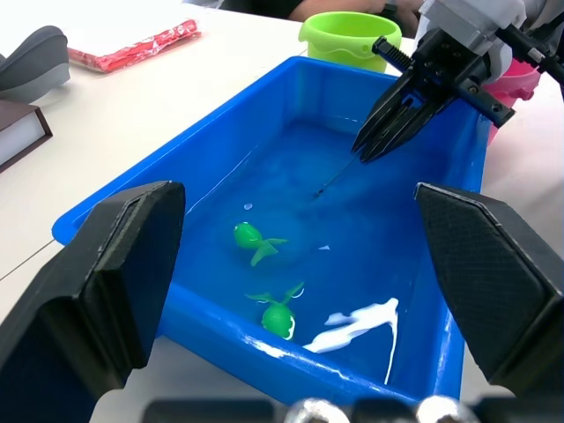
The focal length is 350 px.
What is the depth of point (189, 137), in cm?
23.4
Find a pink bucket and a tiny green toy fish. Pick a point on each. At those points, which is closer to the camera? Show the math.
Pink bucket: at (522, 87), depth ≈ 21.5 cm
Tiny green toy fish: at (278, 319), depth ≈ 19.5 cm
Compare the depths: 19.5 < 21.5
Answer: tiny green toy fish
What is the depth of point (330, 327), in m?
0.198
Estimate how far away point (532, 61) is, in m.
0.209
